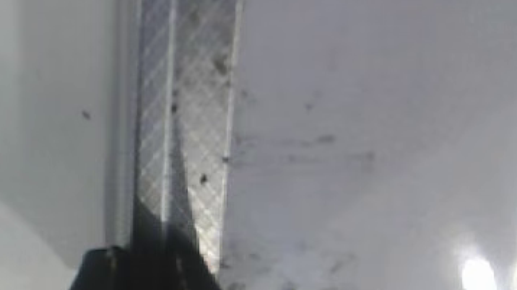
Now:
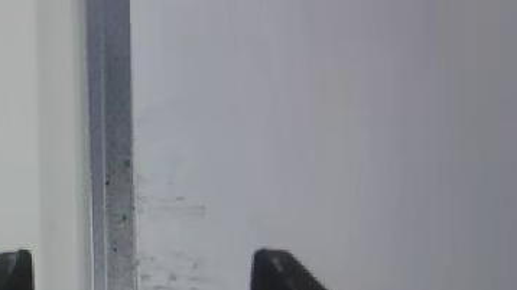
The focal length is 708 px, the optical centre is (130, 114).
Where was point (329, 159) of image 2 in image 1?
out of view
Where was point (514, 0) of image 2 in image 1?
out of view
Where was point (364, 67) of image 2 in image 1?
out of view
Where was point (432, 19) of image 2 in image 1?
out of view
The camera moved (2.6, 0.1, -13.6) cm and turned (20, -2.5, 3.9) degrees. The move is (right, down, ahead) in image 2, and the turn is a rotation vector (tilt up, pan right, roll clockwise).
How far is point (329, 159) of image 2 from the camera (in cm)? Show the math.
In image 1: out of view, so can't triangulate
Depth ≈ 27.7 cm
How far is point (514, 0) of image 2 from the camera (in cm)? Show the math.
In image 1: out of view, so can't triangulate
Depth ≈ 29.1 cm
